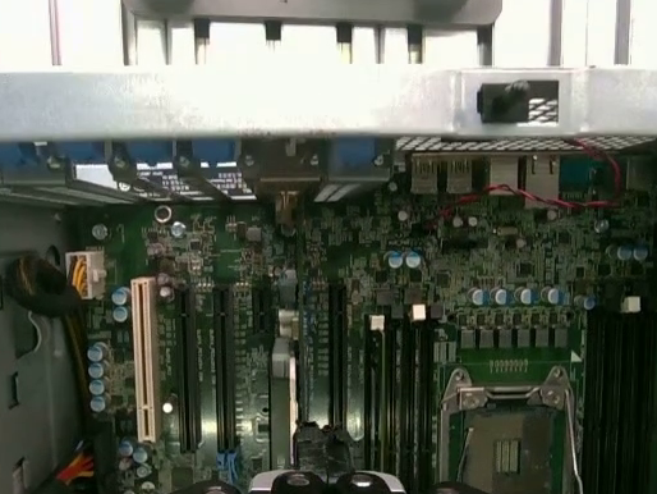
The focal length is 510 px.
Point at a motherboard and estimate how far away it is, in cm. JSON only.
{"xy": [395, 329], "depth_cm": 26.9}
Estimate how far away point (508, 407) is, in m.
0.28
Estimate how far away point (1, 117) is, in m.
0.12
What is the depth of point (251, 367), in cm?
27.5
